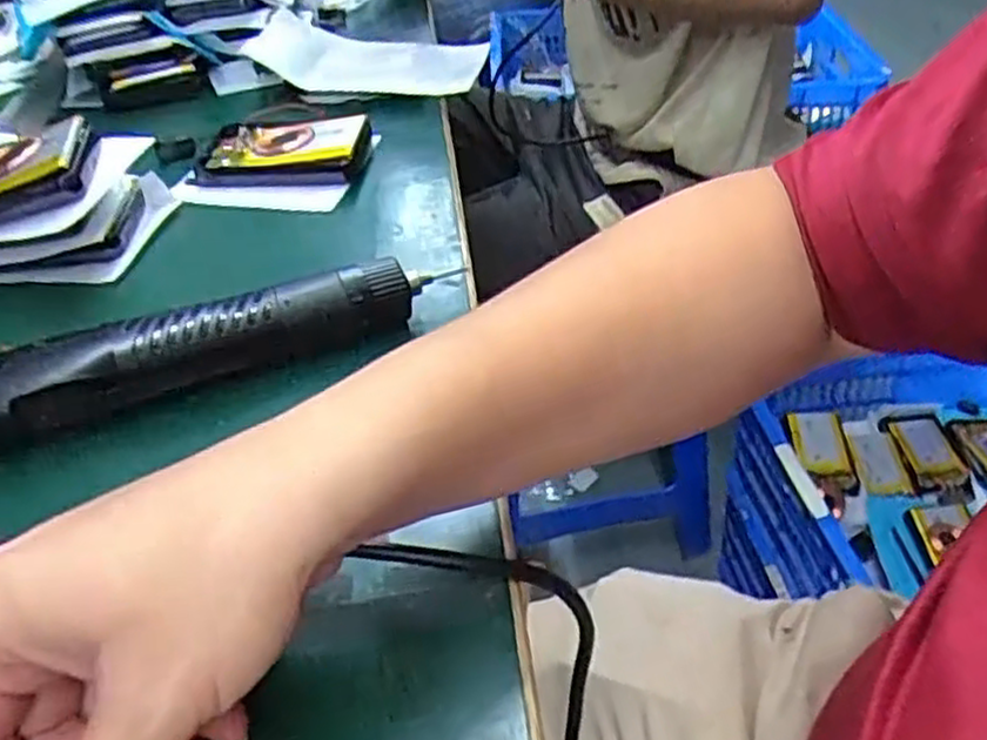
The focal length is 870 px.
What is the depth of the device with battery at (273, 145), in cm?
57.4
